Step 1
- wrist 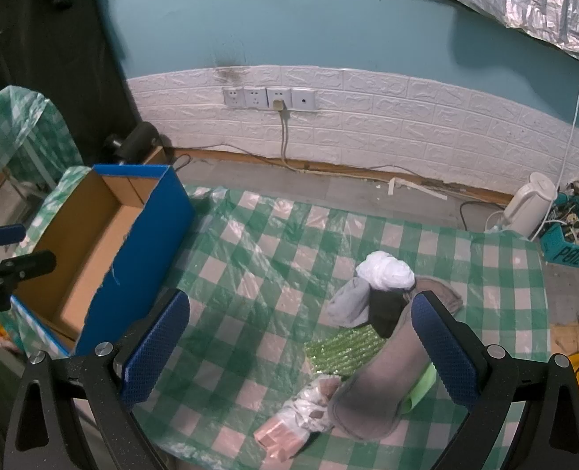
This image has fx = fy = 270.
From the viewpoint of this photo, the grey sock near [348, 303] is 0.32 m away.
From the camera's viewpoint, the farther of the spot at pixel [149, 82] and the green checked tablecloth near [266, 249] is the spot at pixel [149, 82].
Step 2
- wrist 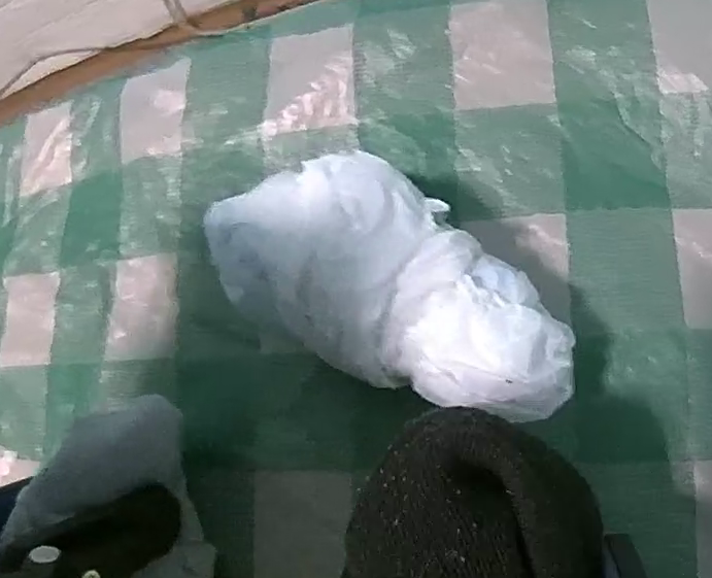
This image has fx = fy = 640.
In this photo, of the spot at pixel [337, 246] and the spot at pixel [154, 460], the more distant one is the spot at pixel [154, 460].
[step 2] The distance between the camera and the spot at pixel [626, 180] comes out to 0.17 m.
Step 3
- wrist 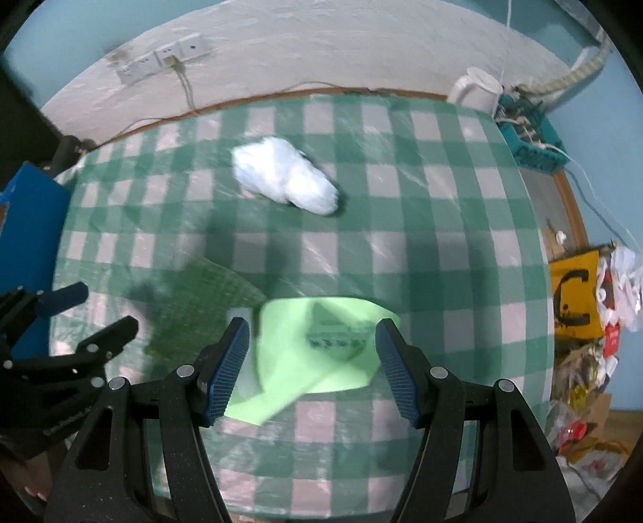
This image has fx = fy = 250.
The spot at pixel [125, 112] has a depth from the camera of 0.63 m.
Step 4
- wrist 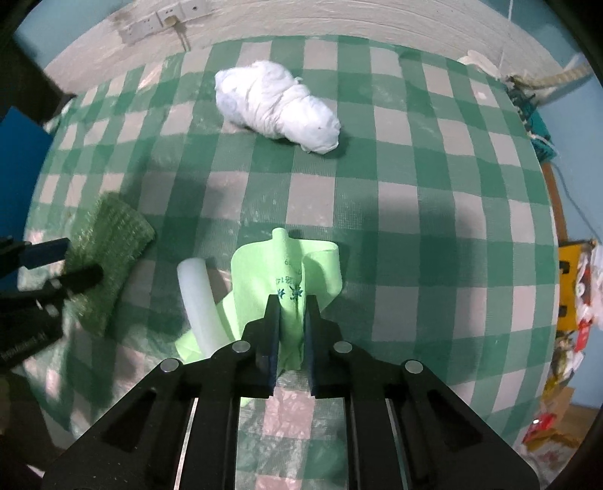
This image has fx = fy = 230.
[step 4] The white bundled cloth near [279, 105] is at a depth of 0.12 m.
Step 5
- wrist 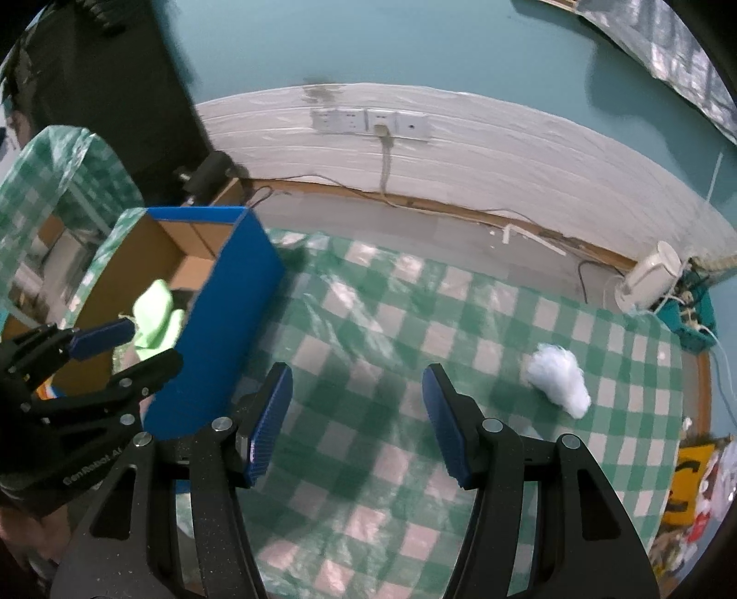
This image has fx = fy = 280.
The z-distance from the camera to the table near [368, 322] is 0.31 m.
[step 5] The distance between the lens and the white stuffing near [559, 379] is 0.22 m.
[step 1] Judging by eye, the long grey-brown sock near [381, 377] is 0.23 m from the camera.
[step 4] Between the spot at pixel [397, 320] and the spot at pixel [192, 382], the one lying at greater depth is the spot at pixel [397, 320].
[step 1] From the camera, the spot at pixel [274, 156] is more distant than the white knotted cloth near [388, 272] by 0.75 m.
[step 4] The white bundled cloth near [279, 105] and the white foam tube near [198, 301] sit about 0.13 m from each other.
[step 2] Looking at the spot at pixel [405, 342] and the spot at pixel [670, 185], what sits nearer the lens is the spot at pixel [405, 342].
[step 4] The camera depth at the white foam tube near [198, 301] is 0.13 m.
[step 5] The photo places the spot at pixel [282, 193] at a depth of 1.03 m.
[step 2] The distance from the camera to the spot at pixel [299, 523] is 0.17 m.
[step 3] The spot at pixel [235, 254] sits 0.21 m from the camera.
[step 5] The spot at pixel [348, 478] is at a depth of 0.24 m.
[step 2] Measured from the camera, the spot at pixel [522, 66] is 0.18 m away.
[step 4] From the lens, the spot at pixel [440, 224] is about 0.14 m away.
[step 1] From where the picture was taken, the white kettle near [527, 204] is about 0.60 m away.
